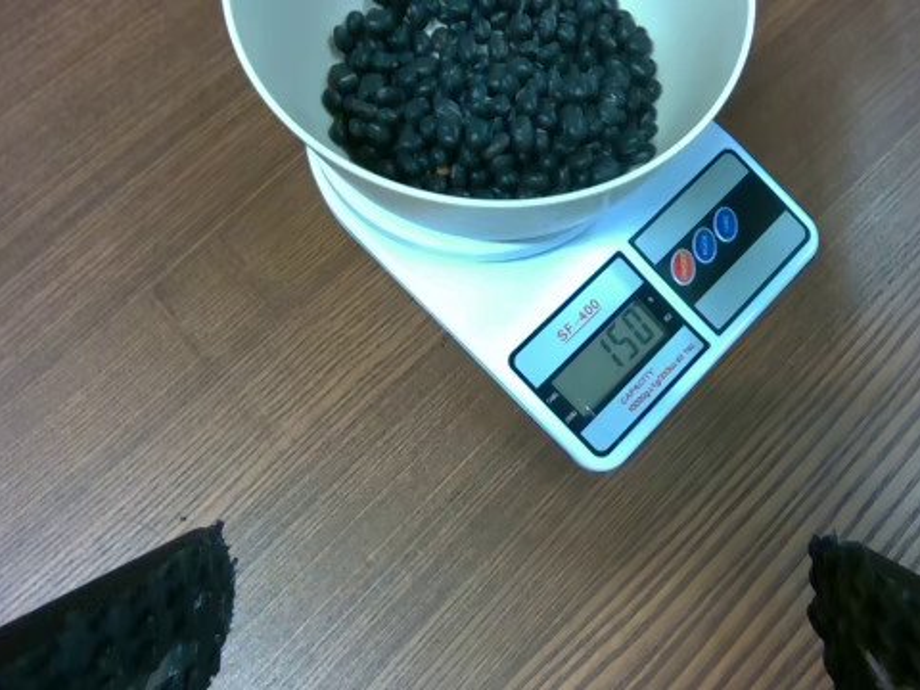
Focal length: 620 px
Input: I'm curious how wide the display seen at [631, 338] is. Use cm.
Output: 2.0 centimetres
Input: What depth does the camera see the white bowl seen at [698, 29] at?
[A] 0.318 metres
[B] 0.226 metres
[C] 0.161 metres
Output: B
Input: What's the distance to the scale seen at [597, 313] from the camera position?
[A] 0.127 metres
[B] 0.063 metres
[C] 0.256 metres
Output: C
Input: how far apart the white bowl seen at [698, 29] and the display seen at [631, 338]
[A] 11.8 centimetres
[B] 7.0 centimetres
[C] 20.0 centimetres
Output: A
